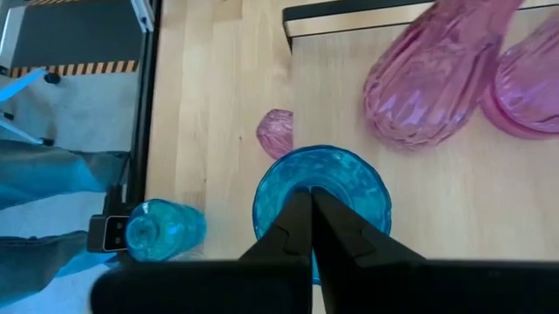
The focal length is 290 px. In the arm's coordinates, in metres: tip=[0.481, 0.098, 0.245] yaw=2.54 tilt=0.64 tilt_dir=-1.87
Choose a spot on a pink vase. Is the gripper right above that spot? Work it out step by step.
Pink vase: at (431, 73)
Spot straight below the gripper: (323, 215)
Gap right in the image ≈ 0.061 m
Gap up in the image ≈ 0.066 m
Image right, in the arm's axes = (cos(yaw), sin(yaw)) = (cos(2.54), sin(2.54)) = (-0.824, 0.566)
Image up, in the arm's axes = (-sin(yaw), cos(yaw)) = (-0.566, -0.824)
Move = gap right × image right + gap up × image up = 0.061 × (-0.824, 0.566) + 0.066 × (-0.566, -0.824) = (-0.088, -0.020) m
Target = tip + move = (0.481, 0.098) + (-0.088, -0.020) = (0.393, 0.078) m
Distance to move = √((-0.088)² + (-0.020)²) = 0.090 m
Lined up (within 0.02 m)? 0.090 ≥ 0.02, so no
